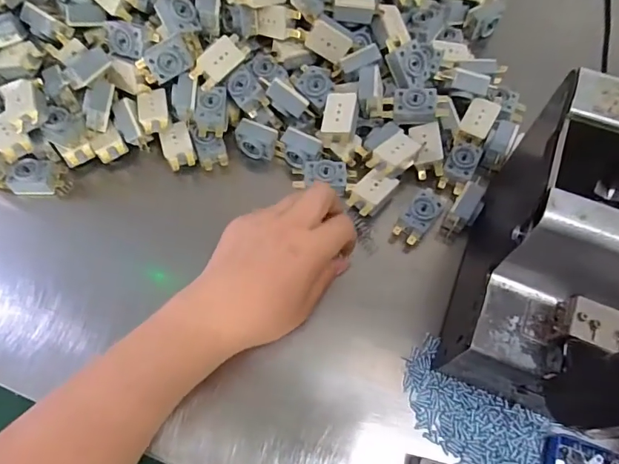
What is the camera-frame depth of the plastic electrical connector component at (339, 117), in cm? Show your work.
Edge pixels: (344, 92), (335, 142)
Actual span across the line of sight ≈ 4.4 cm
Span in the image = √((344 − 335)² + (142 − 92)²) = 51 px
Focal length ≈ 440 px
Distance from the camera = focal length × actual span / span in the image = 440 × 4.4 / 51 = 38.0 cm
